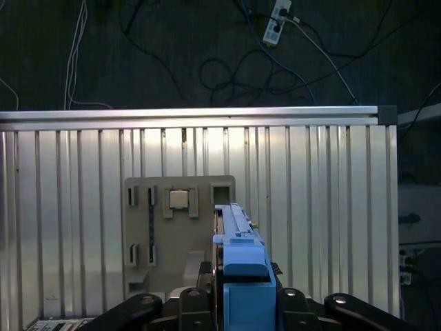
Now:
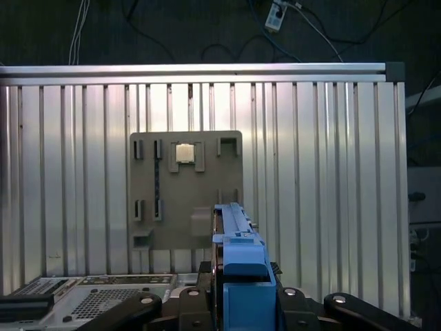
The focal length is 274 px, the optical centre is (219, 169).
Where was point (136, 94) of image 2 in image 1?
[130, 139]
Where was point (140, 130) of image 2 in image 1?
[135, 175]
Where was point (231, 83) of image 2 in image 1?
[225, 127]
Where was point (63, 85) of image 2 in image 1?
[58, 130]
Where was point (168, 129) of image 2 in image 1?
[162, 175]
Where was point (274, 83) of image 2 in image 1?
[267, 126]
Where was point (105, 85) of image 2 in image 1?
[99, 129]
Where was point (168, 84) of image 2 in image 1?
[162, 128]
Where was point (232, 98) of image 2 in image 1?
[226, 143]
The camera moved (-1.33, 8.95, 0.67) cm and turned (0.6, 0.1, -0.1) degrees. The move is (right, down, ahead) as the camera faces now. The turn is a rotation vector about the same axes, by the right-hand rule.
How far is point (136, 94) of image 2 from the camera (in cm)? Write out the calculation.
In image 1: (130, 139)
Lens distortion: small
With the camera's turn undone = (130, 139) rotated by (-0.6, -0.1, 0.1) degrees = (130, 142)
Parallax in y = 142 - 94 = 48 px
Pixels from centre = 142 - 169 = -27 px
Depth = (focal length * move down - pixels from centre * move ahead) / parallax = (274 * 8.95 - (-27) * 0.67) / 48 = (2452.3 - (-18.09)) / 48 = 2470.39 / 48 = 51.5 cm
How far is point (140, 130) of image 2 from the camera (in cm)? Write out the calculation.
In image 1: (135, 175)
Lens distortion: small
With the camera's turn undone = (135, 175) rotated by (-0.6, -0.1, 0.1) degrees = (134, 178)
Parallax in y = 178 - 130 = 48 px
Pixels from centre = 178 - 169 = 9 px
Depth = (focal length * move down - pixels from centre * move ahead) / parallax = (274 * 8.95 - 9 * 0.67) / 48 = (2452.3 - 6.03) / 48 = 2446.27 / 48 = 51.0 cm
